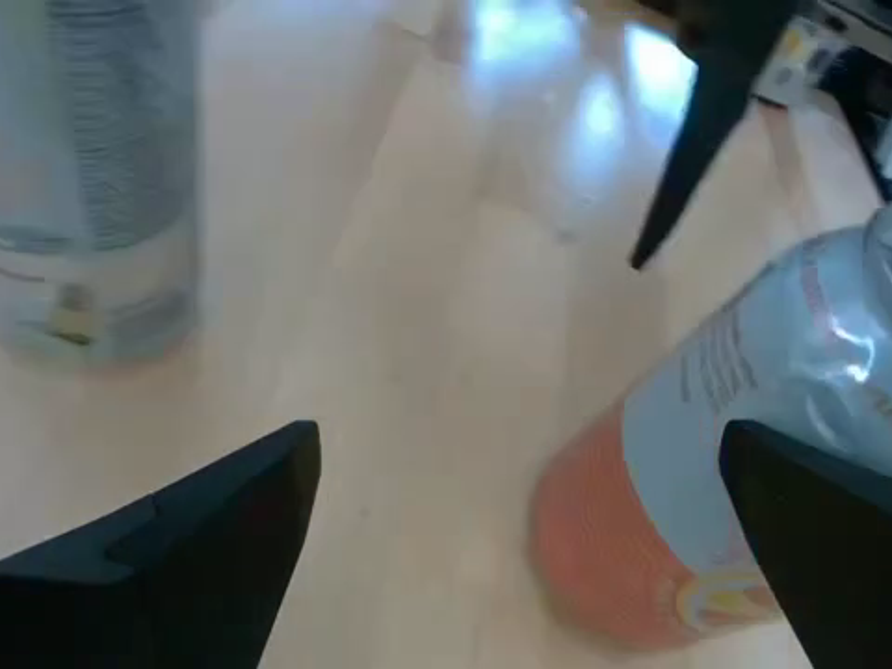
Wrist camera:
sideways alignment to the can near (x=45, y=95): Left: 8.0 cm.
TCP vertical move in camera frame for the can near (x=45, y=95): Up.
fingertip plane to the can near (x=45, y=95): 1.0 cm.
